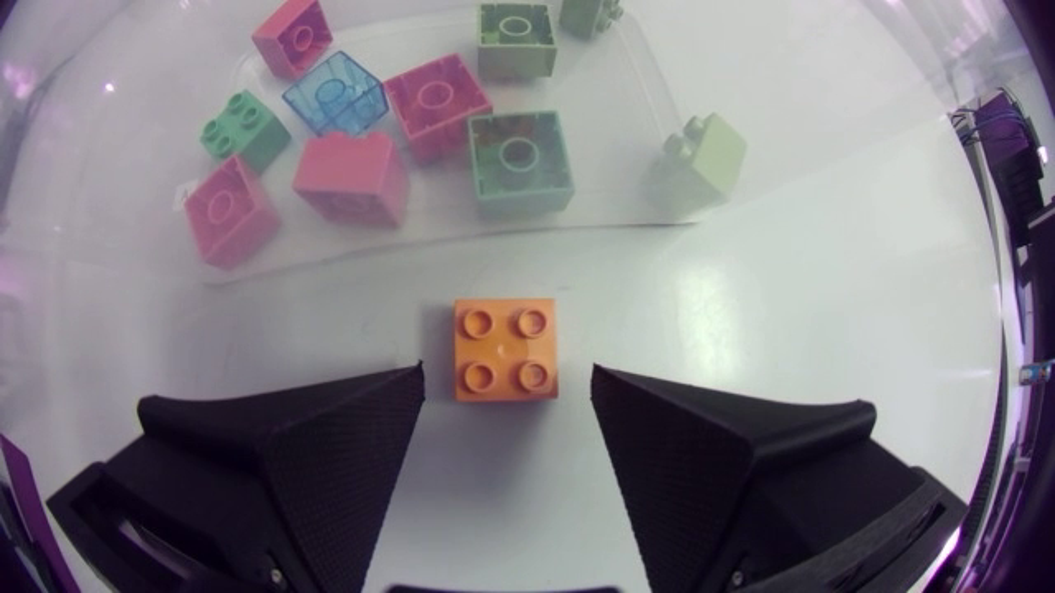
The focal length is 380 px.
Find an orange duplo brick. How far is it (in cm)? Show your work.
Pixel: (503, 328)
Endpoints: (455, 350), (556, 350)
Apparent size = 556 - 455 = 101 px
Real size ≈ 3.0 cm
Distance from the camera = focal length × real size / apparent size = 380 × 3.0 / 101 = 11.3 cm
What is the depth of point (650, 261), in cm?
14.2
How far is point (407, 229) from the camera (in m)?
0.137
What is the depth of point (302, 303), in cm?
12.9
